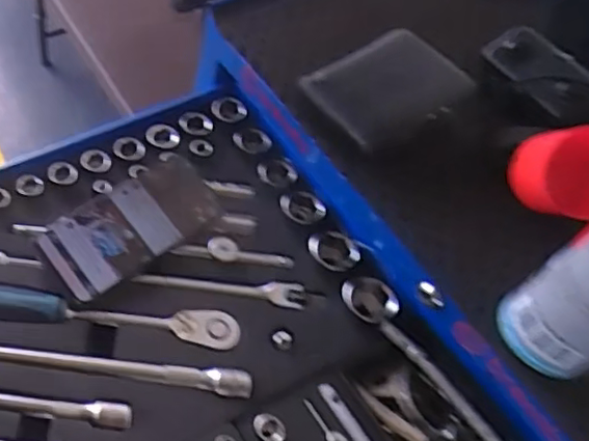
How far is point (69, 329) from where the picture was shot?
494 mm

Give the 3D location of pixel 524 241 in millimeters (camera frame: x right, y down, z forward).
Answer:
(166, 16, 541)

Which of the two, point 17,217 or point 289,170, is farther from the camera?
point 289,170

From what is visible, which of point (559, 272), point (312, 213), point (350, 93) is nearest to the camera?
point (559, 272)

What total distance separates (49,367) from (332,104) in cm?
31.4

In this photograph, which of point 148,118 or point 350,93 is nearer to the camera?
point 350,93

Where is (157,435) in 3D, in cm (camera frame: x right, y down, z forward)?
(-10.2, 16.1, 46.3)

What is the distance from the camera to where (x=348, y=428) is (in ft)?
1.670

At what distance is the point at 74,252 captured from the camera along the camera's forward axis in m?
0.518

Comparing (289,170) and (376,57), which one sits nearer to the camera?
(376,57)

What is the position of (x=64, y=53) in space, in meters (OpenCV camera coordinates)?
(-0.698, -0.515, 1.845)

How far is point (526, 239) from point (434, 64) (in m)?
0.151

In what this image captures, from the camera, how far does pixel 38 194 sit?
55.7 centimetres

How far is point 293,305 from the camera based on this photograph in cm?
55.7

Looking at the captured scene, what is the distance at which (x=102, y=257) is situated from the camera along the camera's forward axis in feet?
1.712

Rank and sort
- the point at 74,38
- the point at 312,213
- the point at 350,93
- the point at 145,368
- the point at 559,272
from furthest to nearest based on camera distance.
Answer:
the point at 74,38 → the point at 312,213 → the point at 350,93 → the point at 145,368 → the point at 559,272

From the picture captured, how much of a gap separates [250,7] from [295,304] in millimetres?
288

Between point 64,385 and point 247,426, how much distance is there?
144 mm

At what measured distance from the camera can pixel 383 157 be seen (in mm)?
539

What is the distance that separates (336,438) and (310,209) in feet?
0.667

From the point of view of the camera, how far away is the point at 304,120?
557mm

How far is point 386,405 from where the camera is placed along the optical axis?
1.710ft

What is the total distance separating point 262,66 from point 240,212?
143 millimetres
